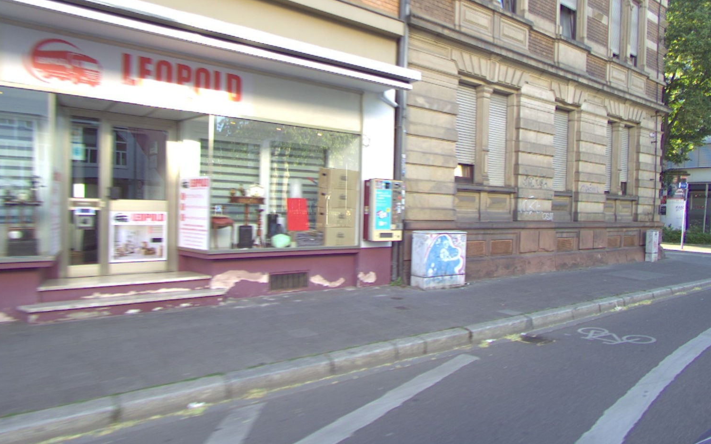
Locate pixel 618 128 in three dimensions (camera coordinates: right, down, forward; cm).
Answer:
(774, -267, 1446)

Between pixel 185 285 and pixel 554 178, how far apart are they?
9.64 m

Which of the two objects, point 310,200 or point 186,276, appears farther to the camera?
point 310,200

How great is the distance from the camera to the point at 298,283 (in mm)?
7911

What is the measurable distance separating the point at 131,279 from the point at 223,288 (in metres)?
1.25

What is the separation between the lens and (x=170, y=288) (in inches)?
251

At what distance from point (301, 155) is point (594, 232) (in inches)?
346

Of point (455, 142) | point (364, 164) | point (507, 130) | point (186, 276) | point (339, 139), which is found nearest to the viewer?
point (186, 276)

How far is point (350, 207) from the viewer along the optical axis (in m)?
8.01

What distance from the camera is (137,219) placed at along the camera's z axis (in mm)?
6616

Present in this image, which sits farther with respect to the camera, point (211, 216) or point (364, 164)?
point (364, 164)

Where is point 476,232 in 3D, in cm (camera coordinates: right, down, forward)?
(251, 20, 1006)

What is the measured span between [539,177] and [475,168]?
2.02 metres

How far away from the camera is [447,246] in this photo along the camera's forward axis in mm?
8740

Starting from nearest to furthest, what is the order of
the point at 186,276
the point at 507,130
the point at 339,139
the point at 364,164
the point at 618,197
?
the point at 186,276 → the point at 364,164 → the point at 339,139 → the point at 507,130 → the point at 618,197

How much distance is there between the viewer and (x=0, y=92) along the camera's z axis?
5.34m

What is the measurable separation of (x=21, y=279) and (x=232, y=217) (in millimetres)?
2792

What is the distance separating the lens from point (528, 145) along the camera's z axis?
11.2 m

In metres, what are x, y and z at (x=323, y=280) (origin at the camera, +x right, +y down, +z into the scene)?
(-0.54, 0.94, 7.88)

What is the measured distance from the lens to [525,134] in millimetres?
11159

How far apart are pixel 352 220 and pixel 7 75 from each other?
514 centimetres

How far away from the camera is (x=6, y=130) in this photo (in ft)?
18.7

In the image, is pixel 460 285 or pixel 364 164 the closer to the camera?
pixel 364 164
